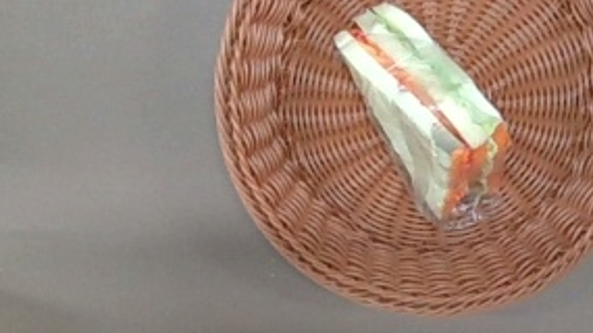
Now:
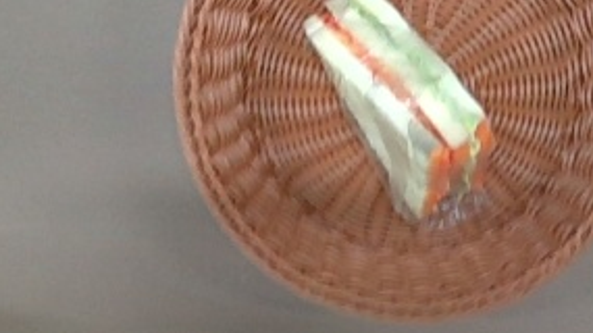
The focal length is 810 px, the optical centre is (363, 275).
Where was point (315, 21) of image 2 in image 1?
[345, 35]
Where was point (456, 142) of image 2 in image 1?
[476, 143]
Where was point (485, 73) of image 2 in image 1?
[502, 85]
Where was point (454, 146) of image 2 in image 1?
[474, 147]
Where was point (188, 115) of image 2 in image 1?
[227, 119]
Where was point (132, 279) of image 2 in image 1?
[167, 276]
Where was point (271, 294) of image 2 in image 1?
[298, 291]
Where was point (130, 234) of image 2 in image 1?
[167, 232]
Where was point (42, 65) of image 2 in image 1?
[91, 74]
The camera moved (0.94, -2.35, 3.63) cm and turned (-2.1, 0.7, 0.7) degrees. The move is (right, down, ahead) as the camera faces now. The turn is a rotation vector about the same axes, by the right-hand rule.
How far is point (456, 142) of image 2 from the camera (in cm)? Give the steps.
Same point in image 1: (476, 143)
Lens distortion: small
Corrected for the turn = (476, 143) rotated by (2.1, -0.7, -0.7) degrees = (465, 111)
Shift in y = 111 - 142 = -31 px
Pixels from centre = 111 - 275 = -164 px
Depth = (focal length * move down - pixels from centre * move ahead) / shift = (810 * (-2.35) - (-164) * 3.63) / (-31) = (-1903.5 - (-595.32)) / (-31) = -1308.18 / (-31) = 42.2 cm
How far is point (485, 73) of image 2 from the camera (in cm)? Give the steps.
Same point in image 1: (502, 85)
Lens distortion: small
Corrected for the turn = (502, 85) rotated by (2.1, -0.7, -0.7) degrees = (491, 52)
Shift in y = 52 - 73 = -21 px
Pixels from centre = 52 - 275 = -223 px
Depth = (focal length * move down - pixels from centre * move ahead) / shift = (810 * (-2.35) - (-223) * 3.63) / (-21) = (-1903.5 - (-809.49)) / (-21) = -1094.01 / (-21) = 52.1 cm
